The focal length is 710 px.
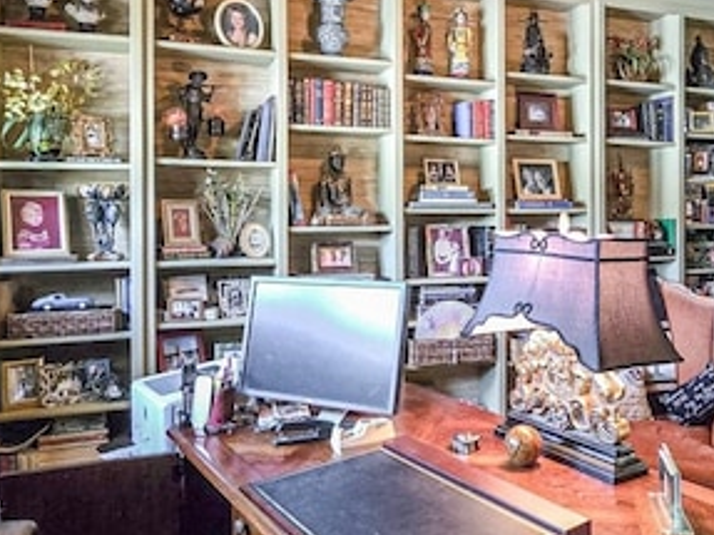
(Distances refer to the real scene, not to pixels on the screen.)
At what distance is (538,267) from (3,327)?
241cm

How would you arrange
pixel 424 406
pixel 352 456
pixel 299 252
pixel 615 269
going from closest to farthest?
pixel 615 269 → pixel 352 456 → pixel 424 406 → pixel 299 252

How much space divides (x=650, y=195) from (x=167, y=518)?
3.27 m

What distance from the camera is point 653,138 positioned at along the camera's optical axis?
395 centimetres

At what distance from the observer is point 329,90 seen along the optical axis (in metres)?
3.47

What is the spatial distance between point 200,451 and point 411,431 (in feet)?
1.75

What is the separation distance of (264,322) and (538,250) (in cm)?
86

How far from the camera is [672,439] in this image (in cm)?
231

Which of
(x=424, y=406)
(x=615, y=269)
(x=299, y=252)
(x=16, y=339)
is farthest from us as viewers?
(x=299, y=252)

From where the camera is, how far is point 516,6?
152 inches

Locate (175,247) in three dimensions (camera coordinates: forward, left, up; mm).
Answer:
(3307, 785, 88)

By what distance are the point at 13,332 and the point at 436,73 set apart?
2.32 metres

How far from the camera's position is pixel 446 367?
151 inches

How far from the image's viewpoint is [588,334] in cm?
132

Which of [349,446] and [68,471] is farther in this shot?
[68,471]

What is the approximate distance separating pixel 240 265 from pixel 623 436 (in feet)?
7.25

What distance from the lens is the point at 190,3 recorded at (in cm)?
333

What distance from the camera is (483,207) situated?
3678mm

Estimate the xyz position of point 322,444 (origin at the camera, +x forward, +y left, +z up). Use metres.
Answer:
(1.82, 0.08, -0.44)

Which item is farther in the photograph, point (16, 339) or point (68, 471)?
point (16, 339)

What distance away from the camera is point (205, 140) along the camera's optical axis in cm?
341

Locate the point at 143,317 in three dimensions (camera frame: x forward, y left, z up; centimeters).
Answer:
(317, 88, -21)

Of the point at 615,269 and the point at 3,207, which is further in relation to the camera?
the point at 3,207
